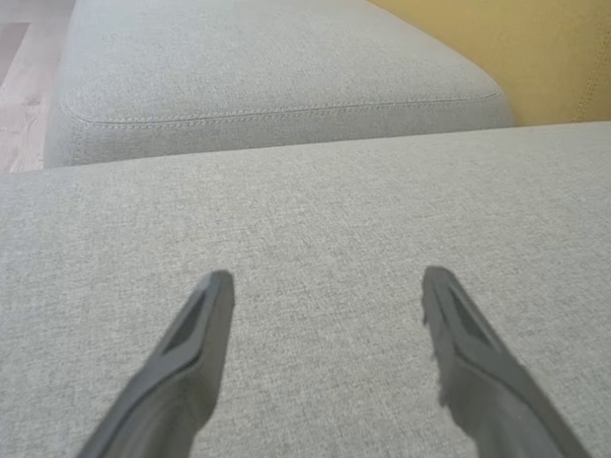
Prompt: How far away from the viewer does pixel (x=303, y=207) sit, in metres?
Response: Maybe 0.276 metres.

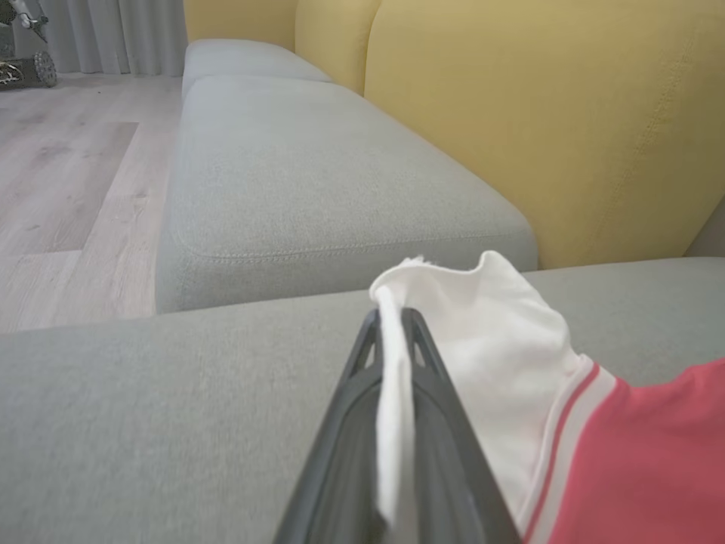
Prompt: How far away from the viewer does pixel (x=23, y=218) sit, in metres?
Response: Maybe 1.102 metres.

